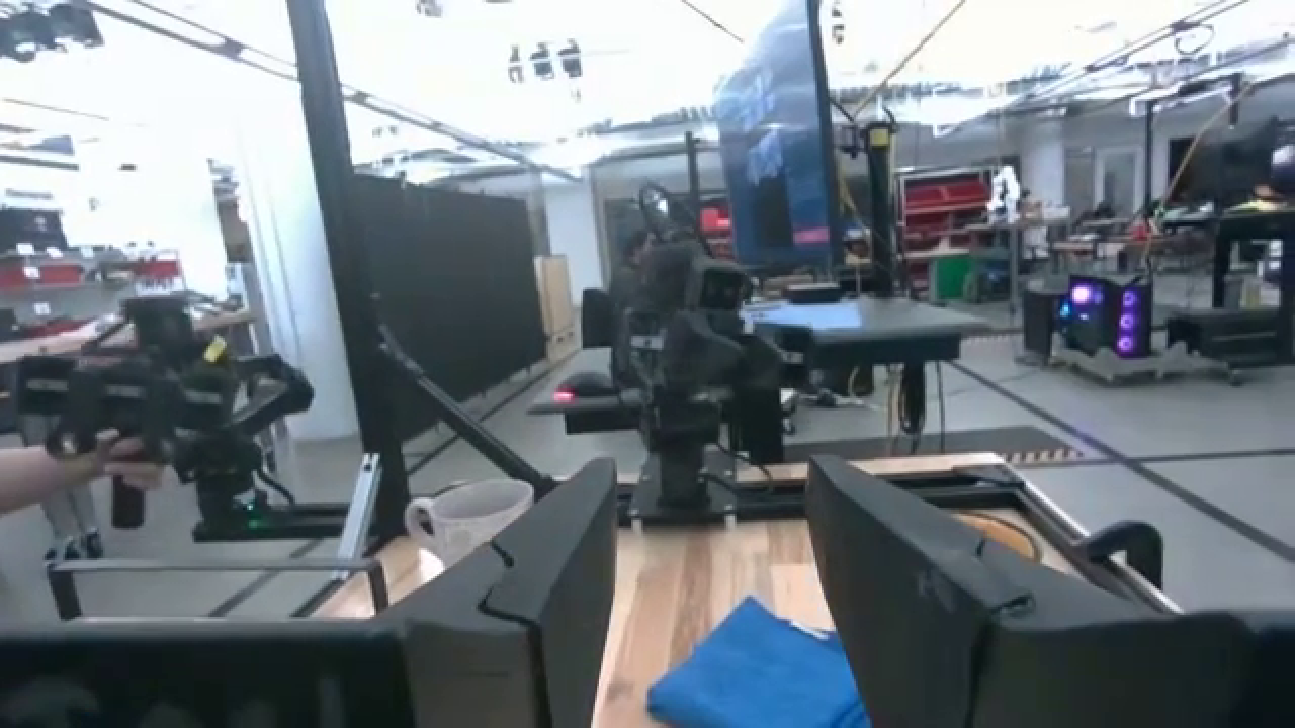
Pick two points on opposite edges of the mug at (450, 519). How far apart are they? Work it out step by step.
Physical span: about 11.6 cm
Opposite edges: (416, 542), (511, 480)
Span in pixels = sqrt((511 - 416)^2 + (542 - 480)^2) = 113 px
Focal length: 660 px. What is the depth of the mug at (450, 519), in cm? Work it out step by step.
Depth = focal length * physical span / span in pixels = 660 * 11.6 / 113 = 67.8 cm
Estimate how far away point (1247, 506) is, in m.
2.509
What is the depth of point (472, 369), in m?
4.331
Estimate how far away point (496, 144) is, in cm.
476.7
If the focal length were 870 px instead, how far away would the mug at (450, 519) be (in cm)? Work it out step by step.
Depth = focal length * physical span / span in pixels = 870 * 11.6 / 113 = 89.3 cm
